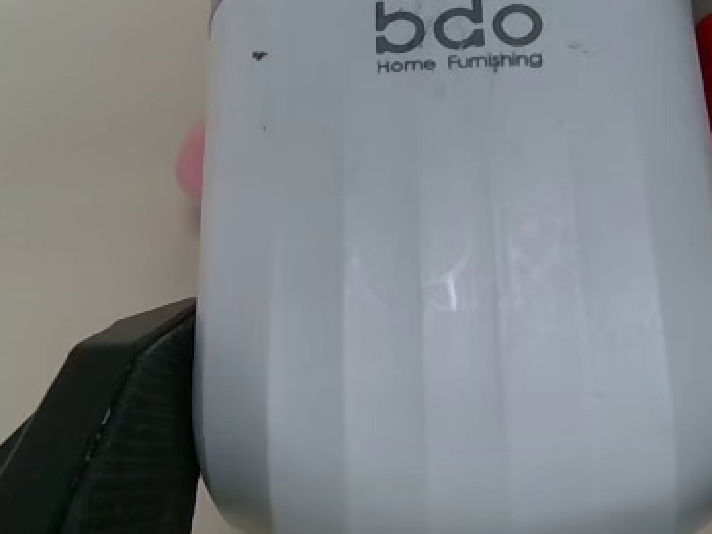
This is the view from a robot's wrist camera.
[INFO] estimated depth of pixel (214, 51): 9.9 cm
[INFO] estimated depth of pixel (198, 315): 8.7 cm
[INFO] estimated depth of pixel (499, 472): 7.1 cm
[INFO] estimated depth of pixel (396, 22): 8.9 cm
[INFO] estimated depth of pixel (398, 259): 7.9 cm
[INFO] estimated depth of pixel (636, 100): 8.5 cm
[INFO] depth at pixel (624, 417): 7.2 cm
